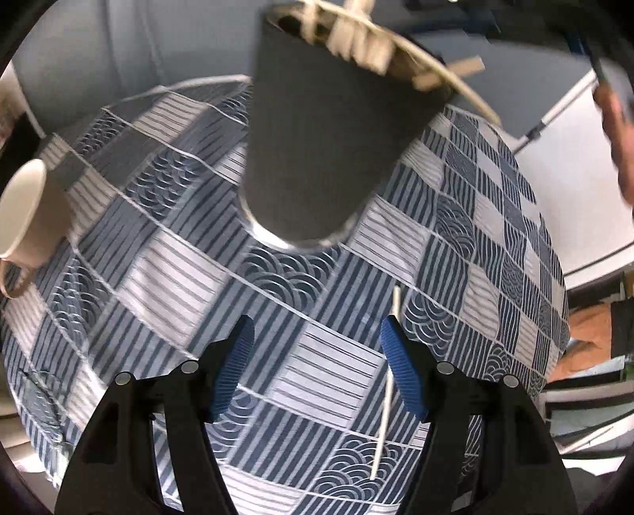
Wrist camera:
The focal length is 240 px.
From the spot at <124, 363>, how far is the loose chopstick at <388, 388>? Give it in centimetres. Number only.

23.0

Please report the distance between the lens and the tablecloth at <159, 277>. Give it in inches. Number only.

6.8

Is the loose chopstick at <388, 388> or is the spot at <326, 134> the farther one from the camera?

loose chopstick at <388, 388>

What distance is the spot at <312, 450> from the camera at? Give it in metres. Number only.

0.158

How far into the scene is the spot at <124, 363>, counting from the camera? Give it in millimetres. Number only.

140

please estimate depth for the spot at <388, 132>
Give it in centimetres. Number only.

8.9

